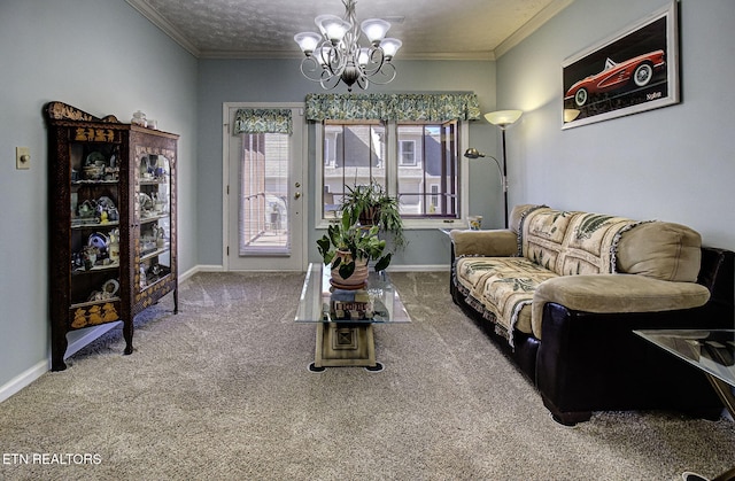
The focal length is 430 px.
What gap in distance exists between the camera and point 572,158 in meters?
3.62

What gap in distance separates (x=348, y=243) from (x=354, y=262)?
13 cm

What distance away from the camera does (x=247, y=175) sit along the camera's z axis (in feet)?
17.5

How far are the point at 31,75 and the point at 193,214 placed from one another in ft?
9.40

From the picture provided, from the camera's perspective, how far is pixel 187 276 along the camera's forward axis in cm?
501

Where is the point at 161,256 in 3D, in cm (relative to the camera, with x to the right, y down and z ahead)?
(-166, 13, 348)

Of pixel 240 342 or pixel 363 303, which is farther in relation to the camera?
pixel 240 342

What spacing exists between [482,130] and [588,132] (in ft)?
7.13

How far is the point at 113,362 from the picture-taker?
2.64 m

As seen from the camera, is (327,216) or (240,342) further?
(327,216)

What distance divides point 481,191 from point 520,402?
3698mm

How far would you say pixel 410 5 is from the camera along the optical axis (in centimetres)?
390

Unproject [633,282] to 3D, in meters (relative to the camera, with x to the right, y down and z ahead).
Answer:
(1.24, 0.20, 2.01)

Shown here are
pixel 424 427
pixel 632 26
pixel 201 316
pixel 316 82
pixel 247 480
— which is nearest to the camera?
pixel 247 480

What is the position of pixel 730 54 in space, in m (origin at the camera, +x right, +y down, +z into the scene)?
(1.78, -0.91, 2.11)

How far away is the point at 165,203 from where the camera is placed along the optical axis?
139 inches

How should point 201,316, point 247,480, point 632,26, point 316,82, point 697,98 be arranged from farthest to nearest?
point 316,82 > point 201,316 > point 632,26 > point 697,98 > point 247,480

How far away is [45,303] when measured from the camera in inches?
99.0

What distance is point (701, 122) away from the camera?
230 centimetres

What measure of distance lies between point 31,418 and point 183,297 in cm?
220

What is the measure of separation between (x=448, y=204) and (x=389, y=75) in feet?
5.82

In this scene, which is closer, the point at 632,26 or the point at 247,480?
the point at 247,480

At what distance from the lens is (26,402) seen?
6.99ft
